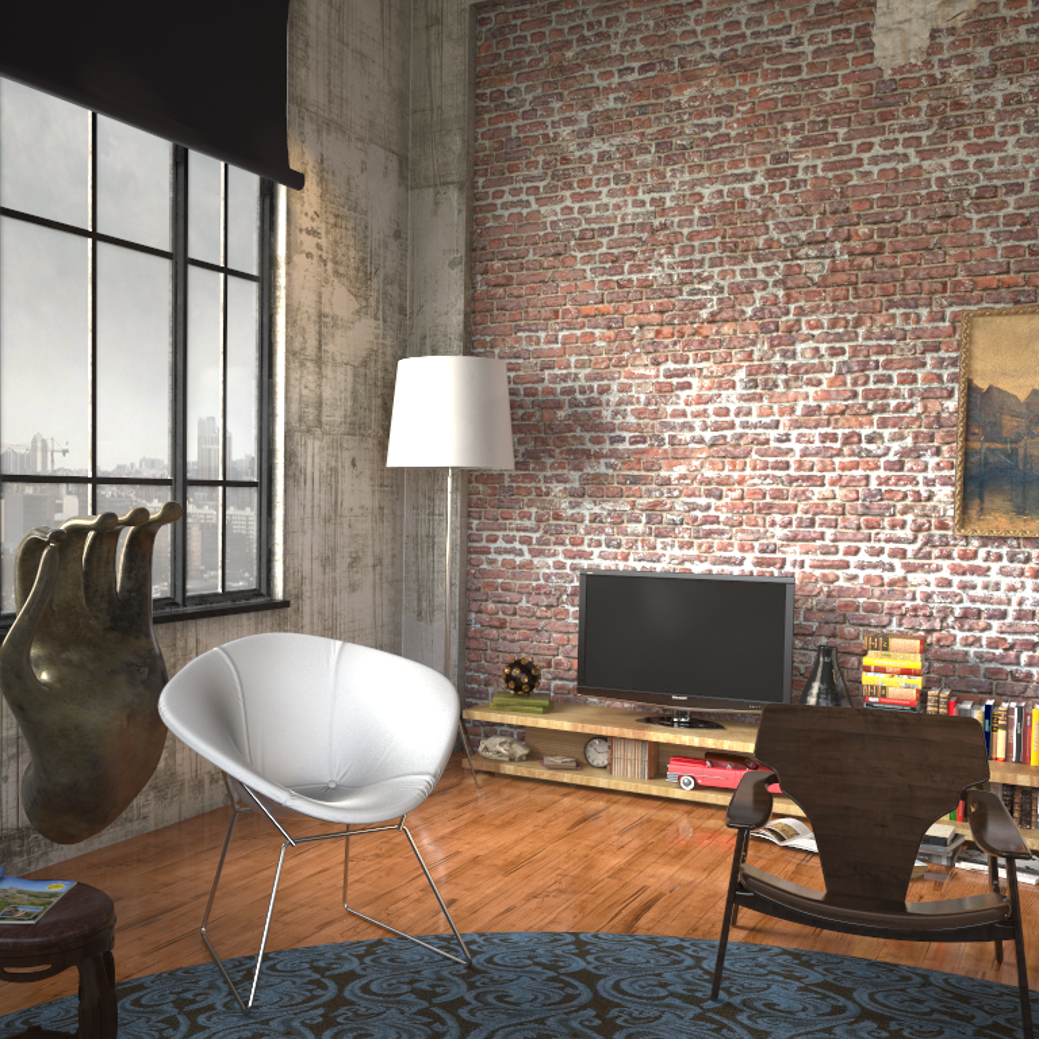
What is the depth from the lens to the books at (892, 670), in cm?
573.5
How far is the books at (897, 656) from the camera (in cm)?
573.3
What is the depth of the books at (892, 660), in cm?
572.9
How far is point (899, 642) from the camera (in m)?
5.705
